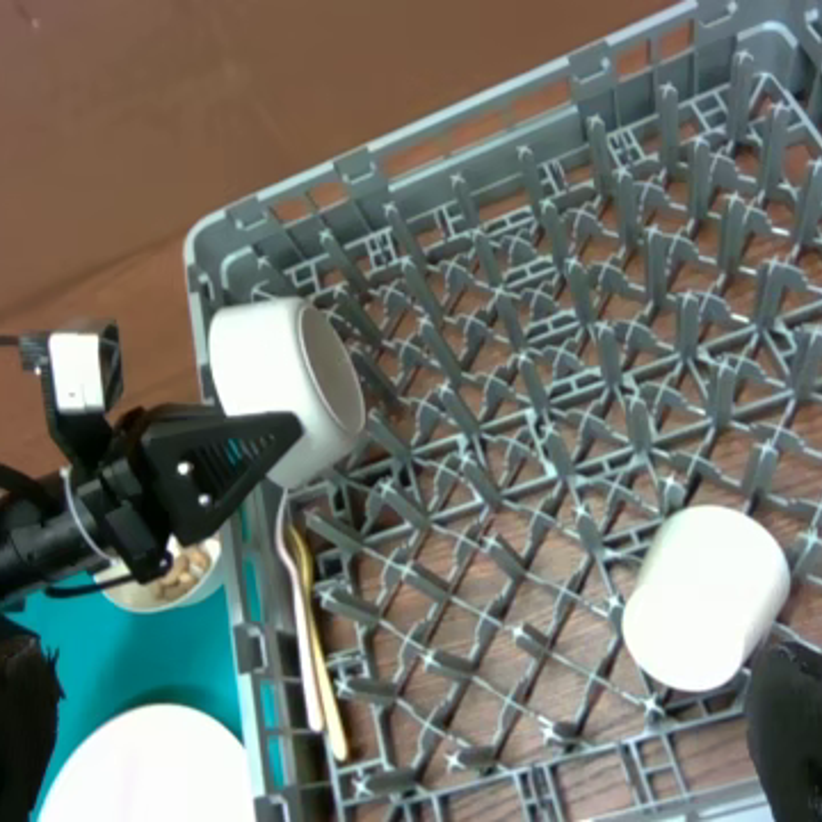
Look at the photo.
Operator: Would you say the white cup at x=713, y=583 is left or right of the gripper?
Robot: The white cup at x=713, y=583? right.
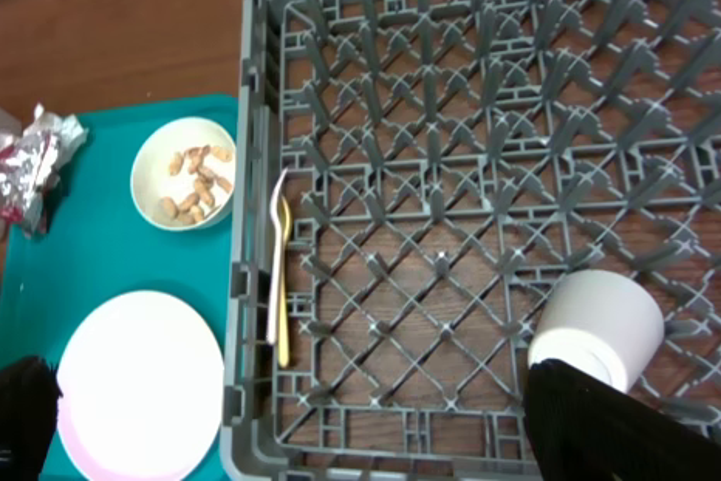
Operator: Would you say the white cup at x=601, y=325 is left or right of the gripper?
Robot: The white cup at x=601, y=325? right.
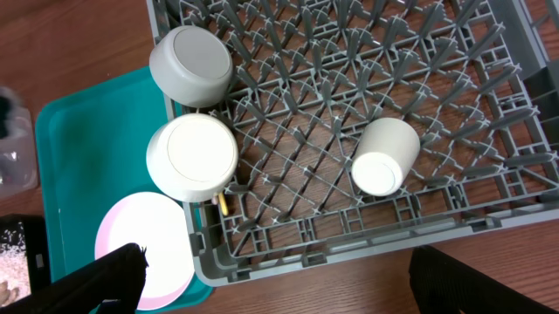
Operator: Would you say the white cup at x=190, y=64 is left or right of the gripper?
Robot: The white cup at x=190, y=64? left.
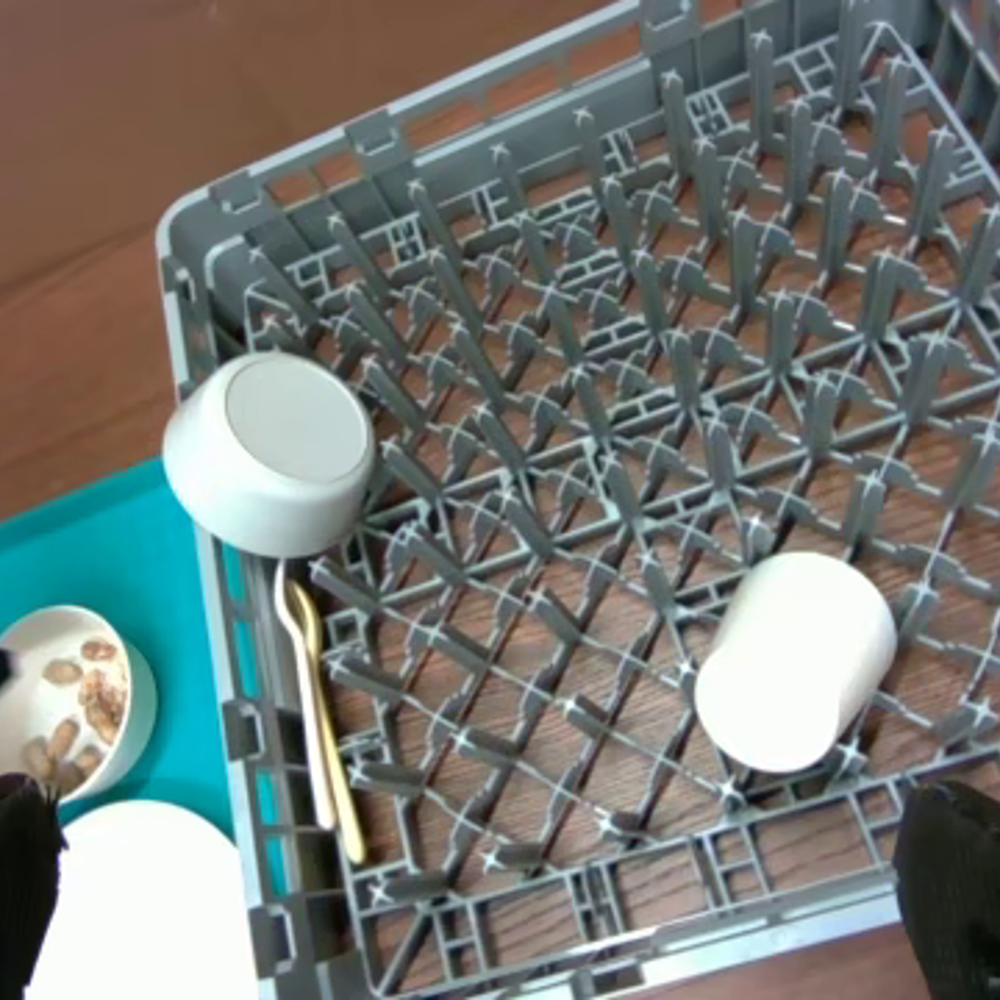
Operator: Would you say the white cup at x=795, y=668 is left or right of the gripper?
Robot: The white cup at x=795, y=668? right.
